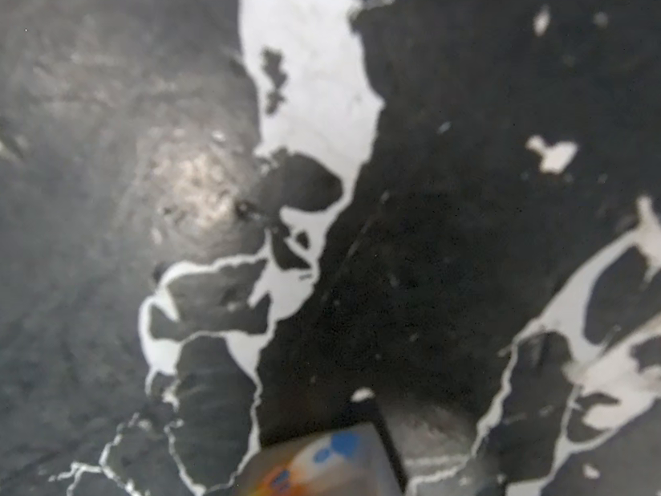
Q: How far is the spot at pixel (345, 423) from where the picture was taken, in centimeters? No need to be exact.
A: It's about 8 cm away.
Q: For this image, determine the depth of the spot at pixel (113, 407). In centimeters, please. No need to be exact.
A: About 8 cm.
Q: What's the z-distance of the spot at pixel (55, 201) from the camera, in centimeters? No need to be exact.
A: Looks like 7 cm.
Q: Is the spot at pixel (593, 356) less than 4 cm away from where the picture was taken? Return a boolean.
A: false
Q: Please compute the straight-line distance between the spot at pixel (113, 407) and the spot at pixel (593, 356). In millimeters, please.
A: My estimate is 70 mm.
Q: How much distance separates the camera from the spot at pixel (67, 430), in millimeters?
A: Depth: 86 mm.
